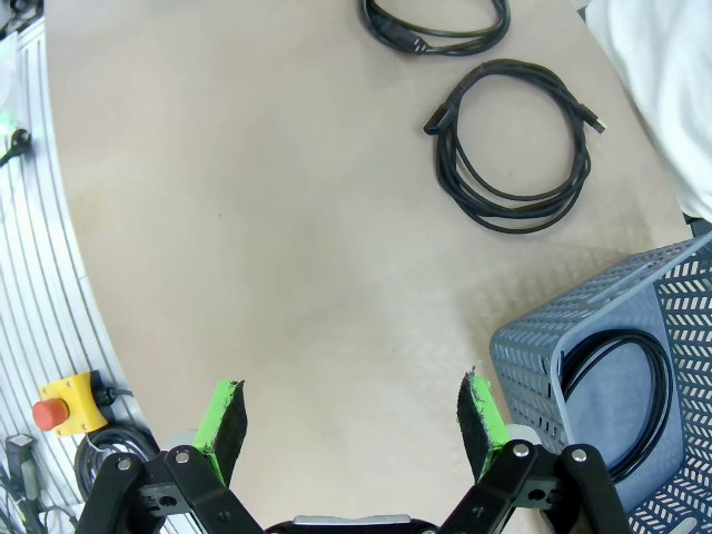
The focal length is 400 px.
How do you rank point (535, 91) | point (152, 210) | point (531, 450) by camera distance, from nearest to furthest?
point (531, 450), point (152, 210), point (535, 91)

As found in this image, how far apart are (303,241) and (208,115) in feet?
0.487

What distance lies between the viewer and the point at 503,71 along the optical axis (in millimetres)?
332

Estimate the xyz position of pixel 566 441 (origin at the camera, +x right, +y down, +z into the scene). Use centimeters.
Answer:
(12.7, 9.9, 20.5)

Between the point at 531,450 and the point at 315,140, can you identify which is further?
the point at 315,140

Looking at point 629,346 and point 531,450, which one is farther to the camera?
point 629,346

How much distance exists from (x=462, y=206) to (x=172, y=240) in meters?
0.251

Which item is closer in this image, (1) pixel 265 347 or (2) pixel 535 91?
(1) pixel 265 347

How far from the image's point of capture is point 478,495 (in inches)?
2.89

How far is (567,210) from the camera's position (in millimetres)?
331

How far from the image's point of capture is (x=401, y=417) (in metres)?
0.327

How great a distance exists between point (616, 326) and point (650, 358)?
0.204 ft

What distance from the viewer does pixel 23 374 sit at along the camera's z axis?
44.3cm

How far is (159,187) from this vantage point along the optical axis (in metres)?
0.324

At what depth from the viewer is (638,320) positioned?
1.113ft

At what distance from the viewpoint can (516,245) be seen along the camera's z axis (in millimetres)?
338

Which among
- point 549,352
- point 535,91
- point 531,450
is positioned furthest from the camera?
point 535,91

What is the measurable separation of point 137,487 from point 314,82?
0.342 metres

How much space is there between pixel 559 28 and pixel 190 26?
398 mm

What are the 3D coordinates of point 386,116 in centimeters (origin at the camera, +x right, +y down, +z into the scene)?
(2.7, -14.1, 33.7)

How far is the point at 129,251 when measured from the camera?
1.053ft

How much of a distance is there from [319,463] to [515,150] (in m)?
0.331

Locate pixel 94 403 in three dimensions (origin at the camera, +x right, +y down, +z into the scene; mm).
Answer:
(-331, 161, 415)
